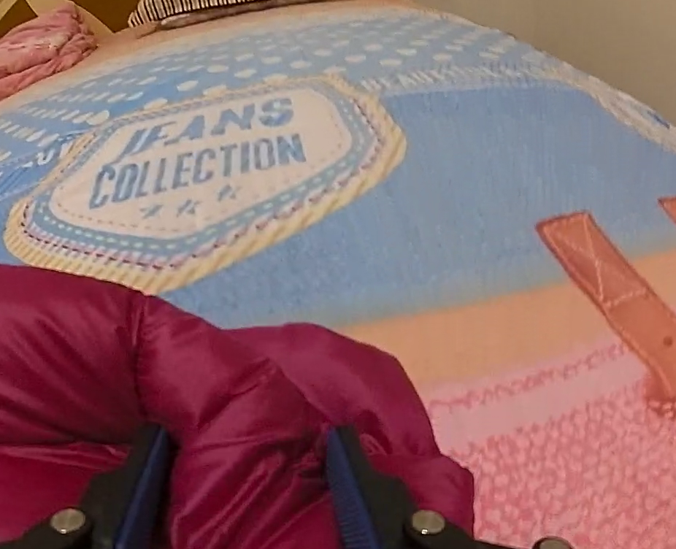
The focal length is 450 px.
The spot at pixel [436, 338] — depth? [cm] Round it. approx. 19 cm
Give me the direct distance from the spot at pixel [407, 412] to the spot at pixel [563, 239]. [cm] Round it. approx. 17 cm
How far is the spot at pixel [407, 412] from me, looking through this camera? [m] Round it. approx. 0.12 m
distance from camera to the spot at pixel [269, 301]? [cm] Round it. approx. 21 cm
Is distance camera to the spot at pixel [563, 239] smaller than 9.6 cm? no
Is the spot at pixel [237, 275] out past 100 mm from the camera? yes
